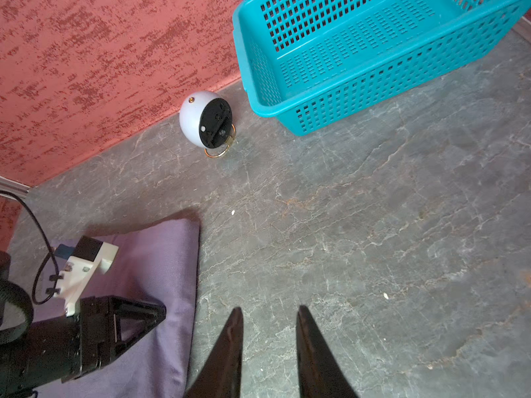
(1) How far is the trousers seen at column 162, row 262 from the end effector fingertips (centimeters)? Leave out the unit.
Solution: 31.2
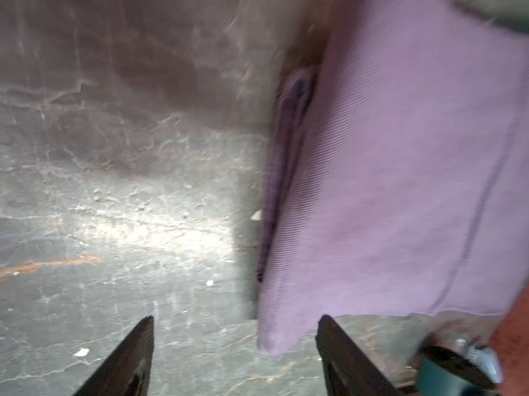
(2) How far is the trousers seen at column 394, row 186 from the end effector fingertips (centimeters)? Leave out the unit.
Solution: 12.9
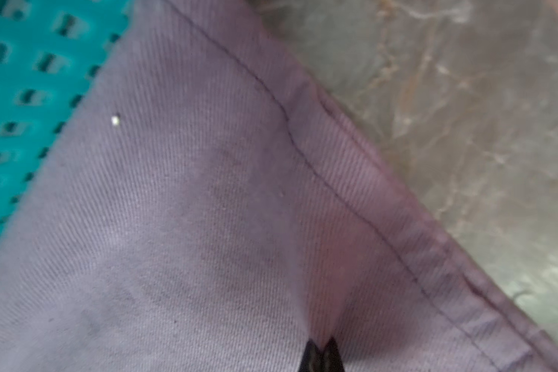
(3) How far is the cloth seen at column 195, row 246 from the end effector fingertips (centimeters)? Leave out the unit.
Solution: 6.1
